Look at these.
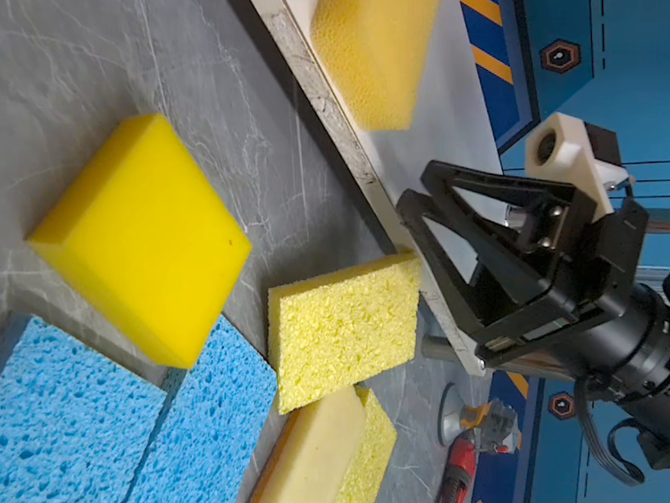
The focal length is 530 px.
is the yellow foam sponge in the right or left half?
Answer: left
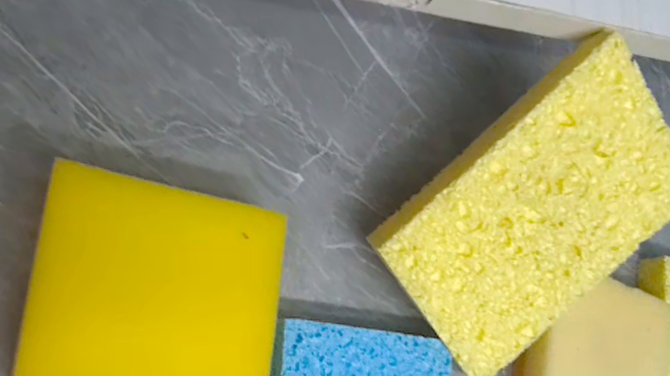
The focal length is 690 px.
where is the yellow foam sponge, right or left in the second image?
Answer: right
